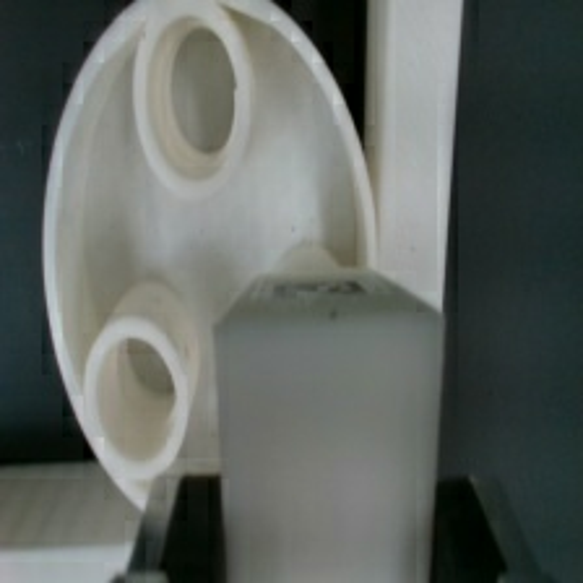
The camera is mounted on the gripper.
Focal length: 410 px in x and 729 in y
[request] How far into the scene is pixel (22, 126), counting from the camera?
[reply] 0.143 meters.
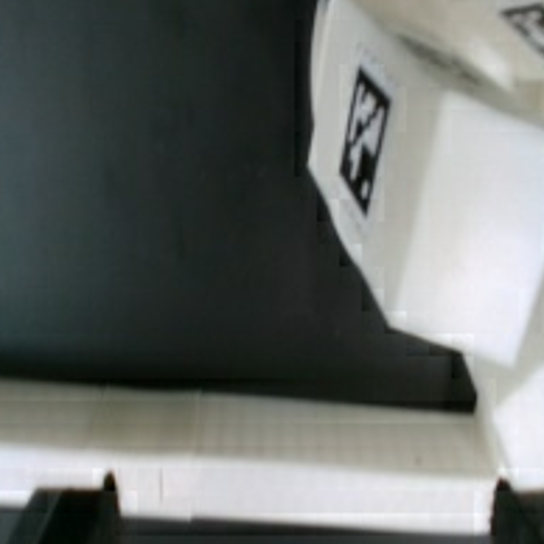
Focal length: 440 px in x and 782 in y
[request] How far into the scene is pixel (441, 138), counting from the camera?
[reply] 0.101 meters.
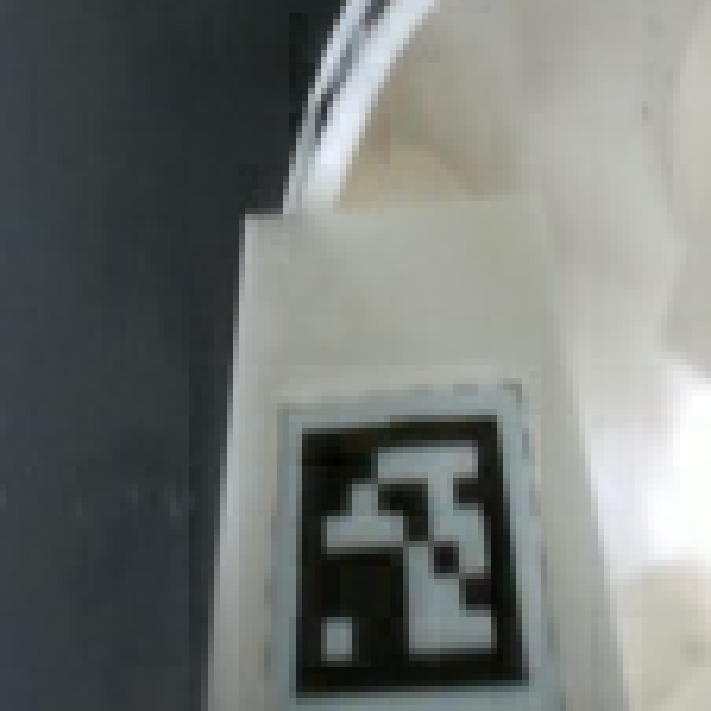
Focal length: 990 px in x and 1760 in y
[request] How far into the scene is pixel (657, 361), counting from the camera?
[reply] 0.149 meters.
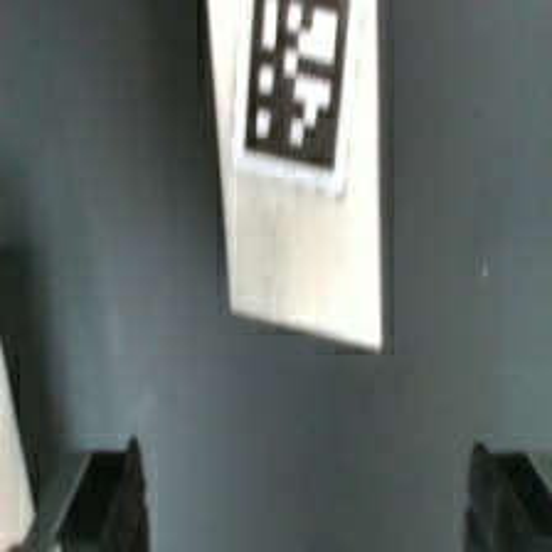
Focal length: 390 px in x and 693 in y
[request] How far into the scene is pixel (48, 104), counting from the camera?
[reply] 0.117 meters.
